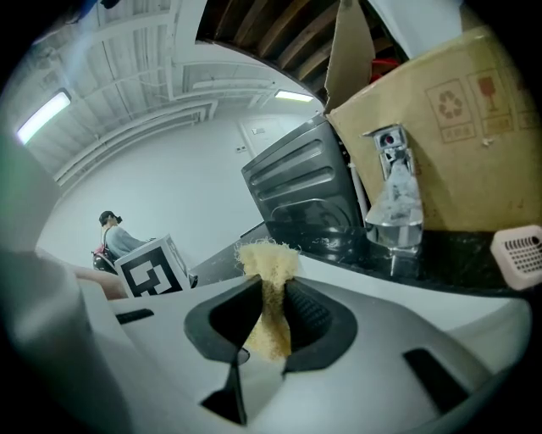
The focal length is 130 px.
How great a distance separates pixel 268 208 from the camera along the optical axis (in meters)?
0.654

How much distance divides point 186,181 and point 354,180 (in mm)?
2030

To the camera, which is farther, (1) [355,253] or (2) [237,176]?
(2) [237,176]

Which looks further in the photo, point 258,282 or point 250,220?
point 250,220

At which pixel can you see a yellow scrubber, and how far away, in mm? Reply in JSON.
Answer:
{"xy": [267, 258], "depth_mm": 102}

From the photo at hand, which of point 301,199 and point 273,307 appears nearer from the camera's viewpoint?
point 273,307

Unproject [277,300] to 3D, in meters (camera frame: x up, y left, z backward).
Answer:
(-0.072, -0.004, -0.096)

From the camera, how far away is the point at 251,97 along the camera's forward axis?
1.746m

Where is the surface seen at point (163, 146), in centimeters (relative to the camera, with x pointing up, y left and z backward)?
(102.8, 162.9, -142.9)

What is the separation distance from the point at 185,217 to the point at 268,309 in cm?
200.0

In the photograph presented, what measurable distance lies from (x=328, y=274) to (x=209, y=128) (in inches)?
96.67

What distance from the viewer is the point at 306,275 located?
0.296 metres

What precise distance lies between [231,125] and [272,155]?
2.101 meters

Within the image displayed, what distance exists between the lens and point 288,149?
1.390ft

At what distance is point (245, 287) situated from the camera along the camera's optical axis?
8.1 centimetres

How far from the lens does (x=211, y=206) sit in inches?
72.06

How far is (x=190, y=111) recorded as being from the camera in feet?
4.276

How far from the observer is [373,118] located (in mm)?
124
